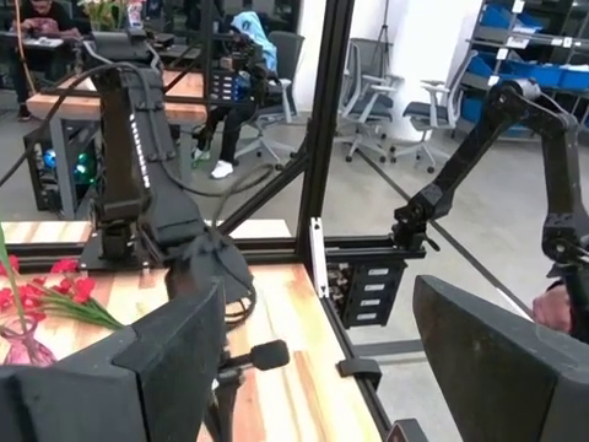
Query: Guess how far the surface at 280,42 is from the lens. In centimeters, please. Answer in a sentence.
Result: From where the picture was taken, the surface at 280,42 is about 330 centimeters away.
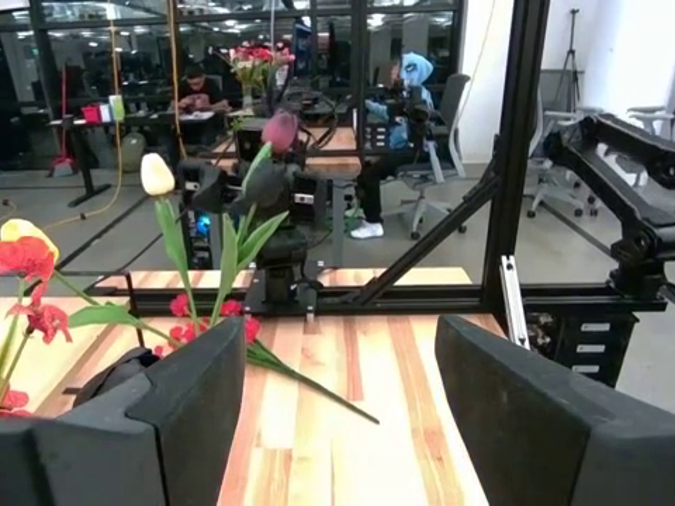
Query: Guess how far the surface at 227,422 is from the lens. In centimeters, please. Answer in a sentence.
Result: From where the picture was taken, the surface at 227,422 is about 9 centimeters away.
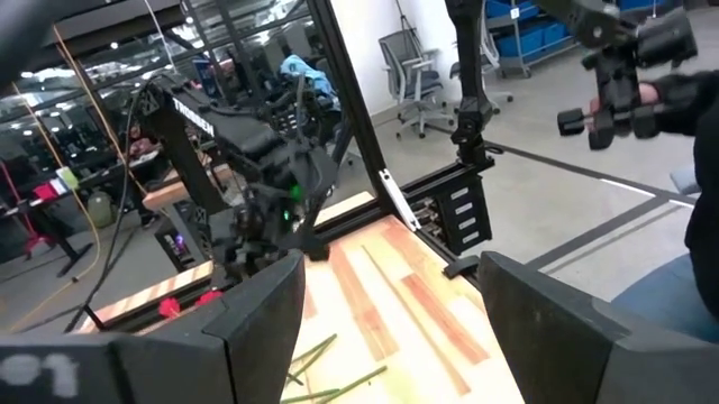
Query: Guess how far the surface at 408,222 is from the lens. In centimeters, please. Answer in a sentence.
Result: From where the picture was taken, the surface at 408,222 is about 75 centimeters away.
